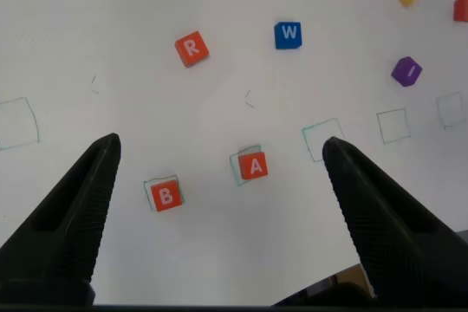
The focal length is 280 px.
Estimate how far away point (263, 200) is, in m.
0.363
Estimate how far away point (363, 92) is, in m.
0.393
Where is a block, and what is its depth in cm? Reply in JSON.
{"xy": [191, 48], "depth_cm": 32.2}
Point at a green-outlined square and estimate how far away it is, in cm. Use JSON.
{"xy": [147, 183], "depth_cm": 33.0}
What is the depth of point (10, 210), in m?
0.299
